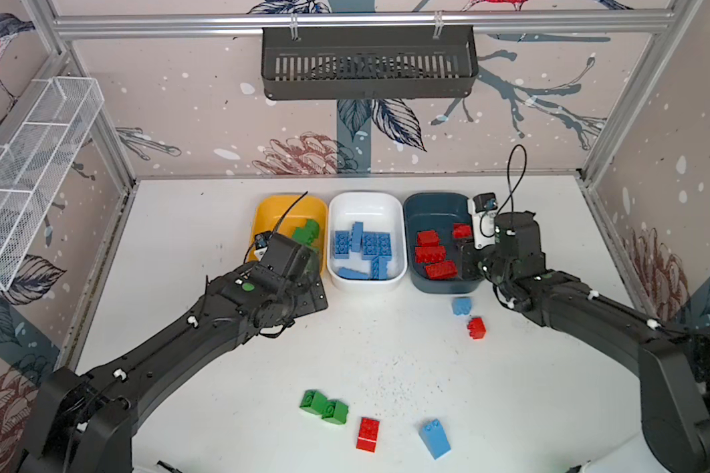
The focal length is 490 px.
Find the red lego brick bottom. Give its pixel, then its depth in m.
(367, 439), 0.823 m
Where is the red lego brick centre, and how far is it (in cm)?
(442, 270), 102.8 cm
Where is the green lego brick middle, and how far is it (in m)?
(313, 401), 0.850 m
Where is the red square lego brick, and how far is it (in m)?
(425, 238), 1.076 m
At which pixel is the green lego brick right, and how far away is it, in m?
(335, 411), 0.837 m
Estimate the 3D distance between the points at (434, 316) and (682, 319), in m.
0.482
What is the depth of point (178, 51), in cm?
102.4
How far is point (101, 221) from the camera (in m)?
1.183
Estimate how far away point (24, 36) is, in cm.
90.9
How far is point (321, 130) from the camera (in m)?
1.184
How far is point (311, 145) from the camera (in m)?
1.215
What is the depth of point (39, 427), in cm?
43.5
